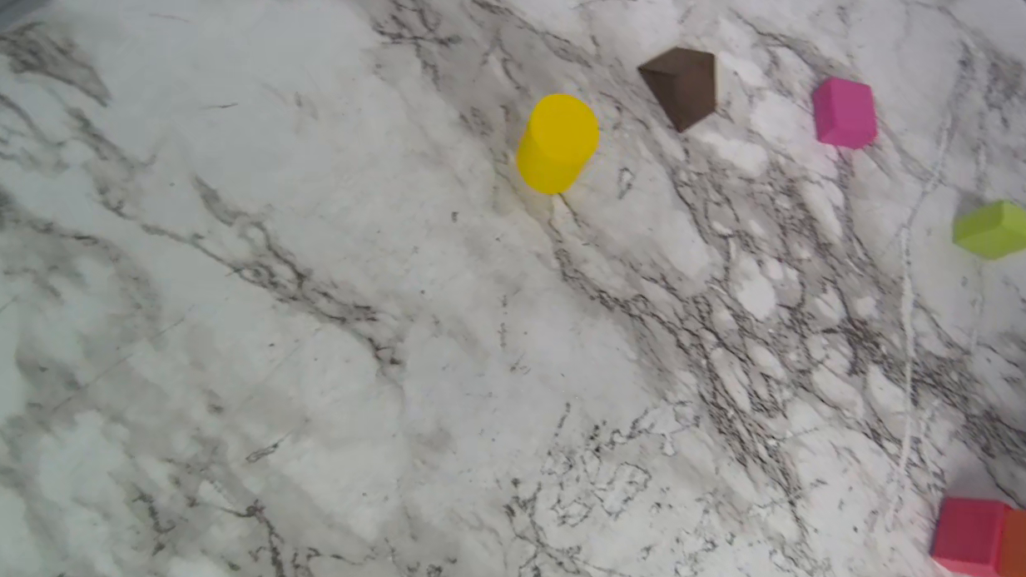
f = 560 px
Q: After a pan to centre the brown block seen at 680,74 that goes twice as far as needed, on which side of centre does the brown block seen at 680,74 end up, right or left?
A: left
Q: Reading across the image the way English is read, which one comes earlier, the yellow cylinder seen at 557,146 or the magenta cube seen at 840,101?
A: the yellow cylinder
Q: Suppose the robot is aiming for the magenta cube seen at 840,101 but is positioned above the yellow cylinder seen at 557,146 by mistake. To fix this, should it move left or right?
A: right
